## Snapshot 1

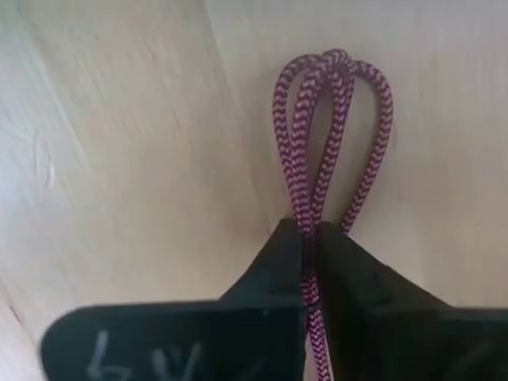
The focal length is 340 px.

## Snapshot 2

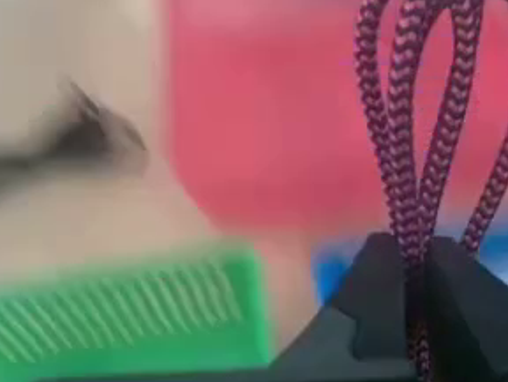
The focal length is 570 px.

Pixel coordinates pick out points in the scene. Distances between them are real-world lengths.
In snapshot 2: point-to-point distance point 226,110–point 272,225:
98 millimeters
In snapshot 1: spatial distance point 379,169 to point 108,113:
77 millimeters
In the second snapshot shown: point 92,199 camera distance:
378 millimeters
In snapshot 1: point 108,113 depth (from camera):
97 millimeters
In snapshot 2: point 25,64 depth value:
453 millimeters
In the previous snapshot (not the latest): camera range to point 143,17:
89 millimeters
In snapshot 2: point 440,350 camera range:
81 millimeters
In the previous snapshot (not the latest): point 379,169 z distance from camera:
96 millimeters
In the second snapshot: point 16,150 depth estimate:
407 millimeters
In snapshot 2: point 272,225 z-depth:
350 millimeters
